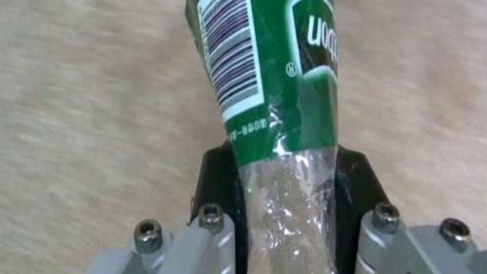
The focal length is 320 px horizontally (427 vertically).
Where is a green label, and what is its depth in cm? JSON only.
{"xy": [260, 19], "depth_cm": 9.8}
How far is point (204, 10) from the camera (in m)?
0.108
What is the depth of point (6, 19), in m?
0.166
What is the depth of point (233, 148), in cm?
11.0
